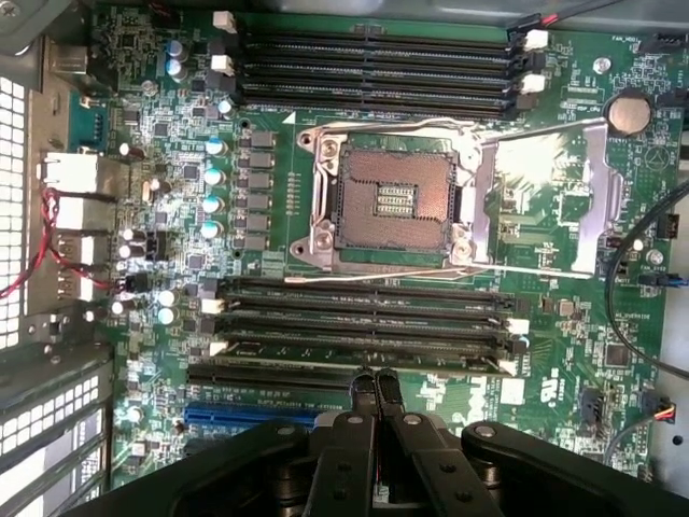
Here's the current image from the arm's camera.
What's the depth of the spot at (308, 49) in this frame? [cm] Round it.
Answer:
21 cm
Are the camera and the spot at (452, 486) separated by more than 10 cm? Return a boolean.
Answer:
False
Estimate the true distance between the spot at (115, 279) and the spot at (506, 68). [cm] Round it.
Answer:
22 cm
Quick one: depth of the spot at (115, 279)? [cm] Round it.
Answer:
22 cm
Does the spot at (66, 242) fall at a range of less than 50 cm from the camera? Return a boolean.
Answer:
True
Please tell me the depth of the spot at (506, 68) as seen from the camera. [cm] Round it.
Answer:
21 cm
